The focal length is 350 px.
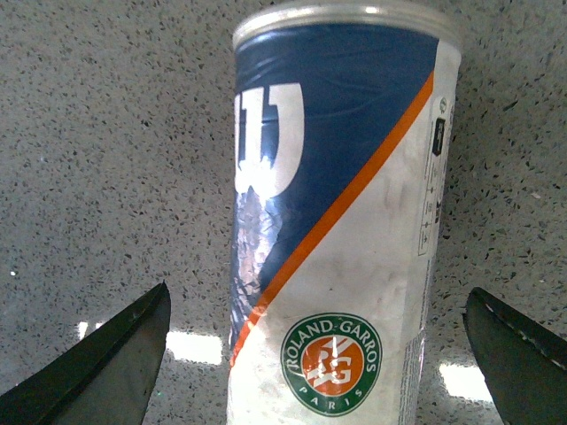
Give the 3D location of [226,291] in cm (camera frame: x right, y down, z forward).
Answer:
(-2.9, 3.8, 18.0)

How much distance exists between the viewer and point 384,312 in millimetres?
94

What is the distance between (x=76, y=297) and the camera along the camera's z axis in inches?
8.07

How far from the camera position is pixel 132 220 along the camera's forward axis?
7.43 inches

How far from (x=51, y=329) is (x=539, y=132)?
0.897 feet

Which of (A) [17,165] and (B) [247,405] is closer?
(B) [247,405]

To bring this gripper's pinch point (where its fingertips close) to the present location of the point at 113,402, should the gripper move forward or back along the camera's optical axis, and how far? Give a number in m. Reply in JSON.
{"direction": "back", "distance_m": 0.029}

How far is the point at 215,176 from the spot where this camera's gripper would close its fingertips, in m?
0.094

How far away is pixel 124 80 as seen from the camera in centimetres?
18.0

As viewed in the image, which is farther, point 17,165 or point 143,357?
point 17,165

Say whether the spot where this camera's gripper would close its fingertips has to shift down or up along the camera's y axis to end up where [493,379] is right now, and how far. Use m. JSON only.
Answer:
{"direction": "down", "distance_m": 0.019}

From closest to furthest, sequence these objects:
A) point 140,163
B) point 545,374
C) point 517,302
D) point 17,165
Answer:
point 545,374 < point 517,302 < point 140,163 < point 17,165

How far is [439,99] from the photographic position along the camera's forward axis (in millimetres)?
91

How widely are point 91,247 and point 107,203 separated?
0.028 metres

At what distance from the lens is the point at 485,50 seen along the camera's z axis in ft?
0.452

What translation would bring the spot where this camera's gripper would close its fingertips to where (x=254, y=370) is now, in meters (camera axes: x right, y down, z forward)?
(-0.016, 0.022, 0.001)

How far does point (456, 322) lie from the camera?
6.06 inches

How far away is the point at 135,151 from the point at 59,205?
6.0 centimetres

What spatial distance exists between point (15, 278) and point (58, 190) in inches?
2.63

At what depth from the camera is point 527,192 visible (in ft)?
0.461

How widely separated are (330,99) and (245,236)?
0.141 feet

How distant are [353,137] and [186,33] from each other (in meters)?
0.125

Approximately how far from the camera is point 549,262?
14.2 cm

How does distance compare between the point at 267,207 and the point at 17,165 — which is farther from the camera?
the point at 17,165

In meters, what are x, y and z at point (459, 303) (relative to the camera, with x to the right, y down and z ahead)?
(0.076, 0.038, 0.153)

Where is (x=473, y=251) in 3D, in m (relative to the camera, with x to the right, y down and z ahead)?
(0.080, 0.015, 0.149)

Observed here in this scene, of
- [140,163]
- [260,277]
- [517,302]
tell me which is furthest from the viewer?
[140,163]
